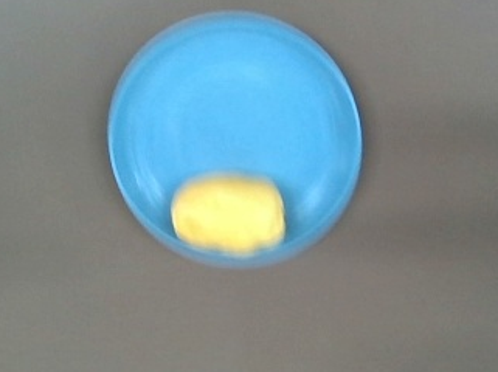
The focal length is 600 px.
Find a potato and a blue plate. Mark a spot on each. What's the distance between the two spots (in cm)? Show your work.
Potato: at (228, 214), depth ≈ 45.9 cm
Blue plate: at (233, 90), depth ≈ 47.7 cm
Gap across the image ≈ 9.7 cm
Depth gap = 47.7 - 45.9 = 1.8 cm
Distance = √(gap across the image² + depth gap²) = √(9.7² + 1.8²) = 9.9 cm
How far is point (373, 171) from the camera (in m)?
0.497
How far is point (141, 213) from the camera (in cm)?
48.4
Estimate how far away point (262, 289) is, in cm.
52.1
